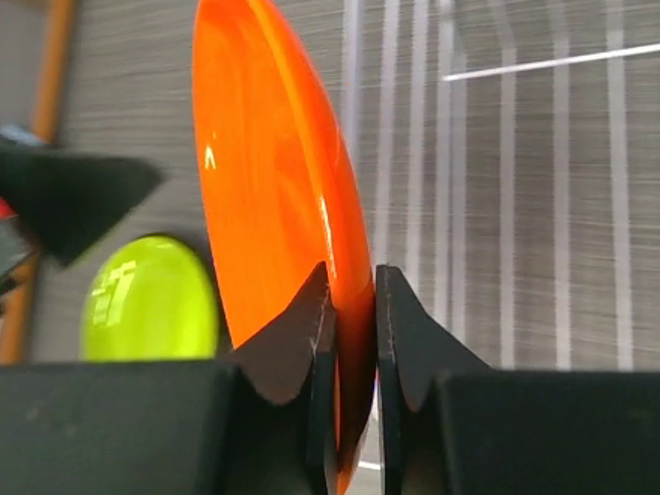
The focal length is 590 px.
### What's the camera depth reading for pixel 636,291? [mm]
311 mm.

### If you stretched a string from pixel 39,3 straight to pixel 579,193, how long would it be? [mm]
612 mm.

### What depth would a depth sensor at the camera report for pixel 579,193? [mm]
331 mm.

### Could you estimate how far pixel 298,444 is from the camera? [mm]
63 mm.

### pixel 33,83 vs pixel 463,333, which is further away
Pixel 33,83.

